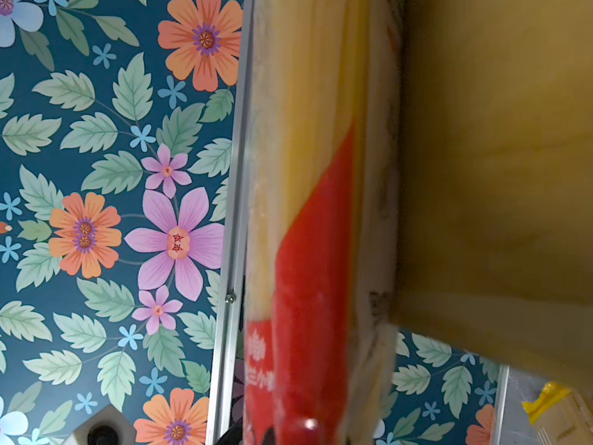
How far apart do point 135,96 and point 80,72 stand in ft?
0.235

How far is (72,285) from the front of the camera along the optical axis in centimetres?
53.1

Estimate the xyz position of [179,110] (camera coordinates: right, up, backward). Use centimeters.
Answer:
(-15.2, 13.9, -52.5)

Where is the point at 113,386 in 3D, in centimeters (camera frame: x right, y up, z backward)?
(-24.9, -21.0, -55.0)

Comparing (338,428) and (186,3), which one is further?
(186,3)

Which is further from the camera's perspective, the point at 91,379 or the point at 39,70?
the point at 91,379

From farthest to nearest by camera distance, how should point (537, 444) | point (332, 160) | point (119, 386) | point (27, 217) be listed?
point (119, 386) > point (27, 217) > point (537, 444) > point (332, 160)

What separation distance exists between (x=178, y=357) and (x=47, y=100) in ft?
1.177

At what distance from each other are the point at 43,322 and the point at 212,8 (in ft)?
1.466

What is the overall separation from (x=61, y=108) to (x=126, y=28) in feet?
0.415

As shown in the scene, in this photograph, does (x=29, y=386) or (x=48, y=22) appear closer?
(x=48, y=22)

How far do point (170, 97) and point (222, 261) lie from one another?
0.698ft

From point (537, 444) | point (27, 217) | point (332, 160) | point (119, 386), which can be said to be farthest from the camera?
point (119, 386)

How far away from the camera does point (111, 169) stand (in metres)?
0.522

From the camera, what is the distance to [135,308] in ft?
1.785

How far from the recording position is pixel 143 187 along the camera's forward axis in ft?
1.735

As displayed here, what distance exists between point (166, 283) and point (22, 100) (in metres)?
0.281

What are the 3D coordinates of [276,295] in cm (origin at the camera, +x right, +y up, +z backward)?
(-0.3, -1.1, -6.7)

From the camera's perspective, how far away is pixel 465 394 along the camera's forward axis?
0.623 meters

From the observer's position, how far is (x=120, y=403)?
55.4cm

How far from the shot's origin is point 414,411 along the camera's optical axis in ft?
2.020

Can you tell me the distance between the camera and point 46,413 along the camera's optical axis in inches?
21.38

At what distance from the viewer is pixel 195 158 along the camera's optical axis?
1.751 ft
